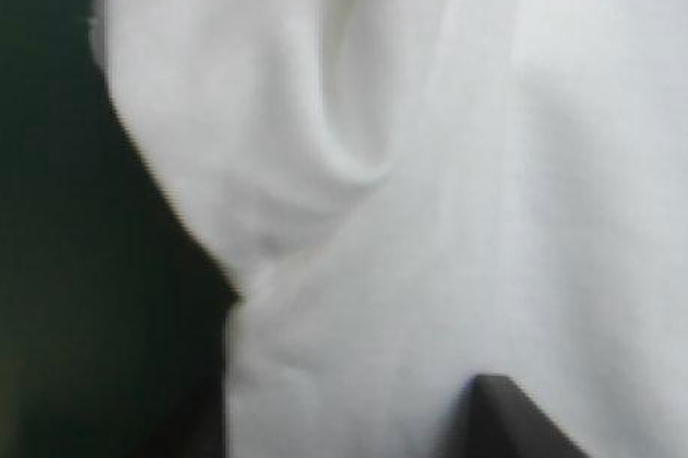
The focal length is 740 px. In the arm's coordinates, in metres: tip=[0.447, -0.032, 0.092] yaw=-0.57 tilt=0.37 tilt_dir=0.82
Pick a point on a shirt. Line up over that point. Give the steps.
Shirt: at (629, 135)
Spot straight below the gripper: (363, 426)
Offset right in the image ≈ 0.048 m
Offset up in the image ≈ 0.047 m
Image right, in the arm's axes = (cos(yaw), sin(yaw)) = (cos(-0.57), sin(-0.57)) = (0.842, -0.540)
Image up, in the arm's axes = (-sin(yaw), cos(yaw)) = (0.540, 0.842)
Move = offset right × image right + offset up × image up = 0.048 × (0.842, -0.540) + 0.047 × (0.540, 0.842) = (0.066, 0.014) m
Goal = tip + move = (0.447, -0.032) + (0.066, 0.014) = (0.513, -0.018) m
Distance to move = √(0.066² + 0.014²) = 0.067 m
Already lined up (within 0.02 m)? 0.067 ≥ 0.02, so no
